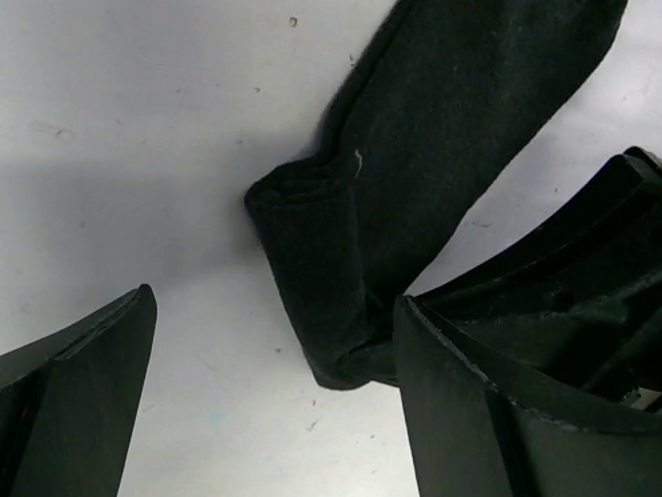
**Question:** What's the camera depth reading for the plain black sock @ (457, 117)?
A) 20.4 centimetres B) 31.3 centimetres C) 13.4 centimetres
**Answer:** A

**Question:** Does the point at (446, 491) appear deeper in the image than the point at (36, 19)?
A) Yes B) No
**Answer:** B

**Question:** distance camera the thick roll @ (309, 240)
A) 30.9 centimetres B) 16.7 centimetres
**Answer:** B

**Question:** Is the gap between the camera and the point at (473, 8) smaller than 10 centimetres?
A) Yes B) No
**Answer:** B

